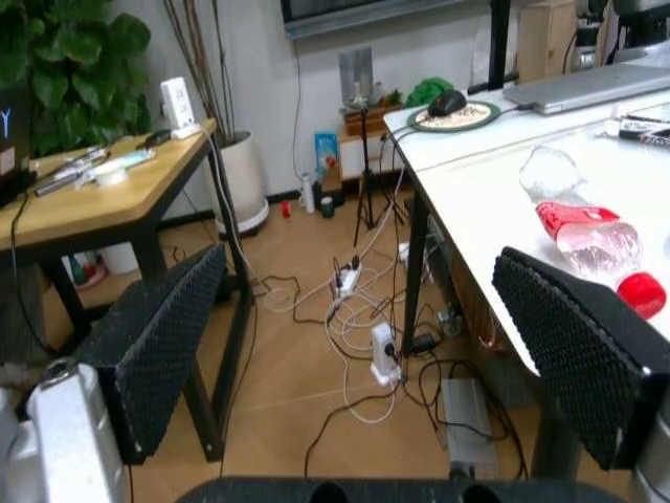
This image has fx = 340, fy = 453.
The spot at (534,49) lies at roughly 2335 mm from the camera.
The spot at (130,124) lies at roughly 2036 mm from the camera.
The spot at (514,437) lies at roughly 1071 mm from the camera.
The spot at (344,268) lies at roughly 1850 mm from the camera.
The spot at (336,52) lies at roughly 2411 mm from the camera.
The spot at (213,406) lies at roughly 1264 mm from the camera.
